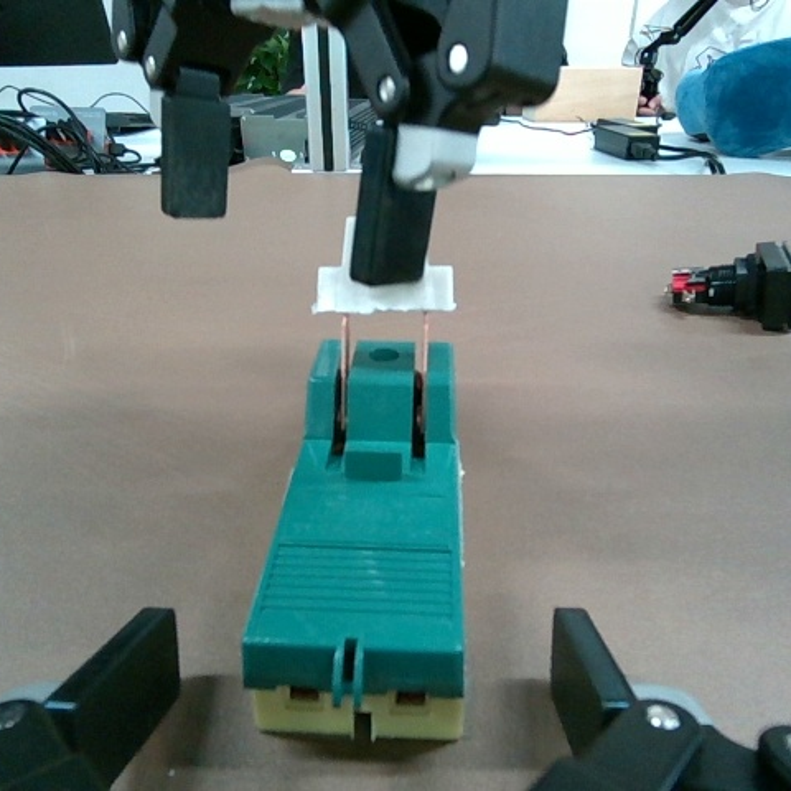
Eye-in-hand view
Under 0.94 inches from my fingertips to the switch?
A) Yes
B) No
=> B) No
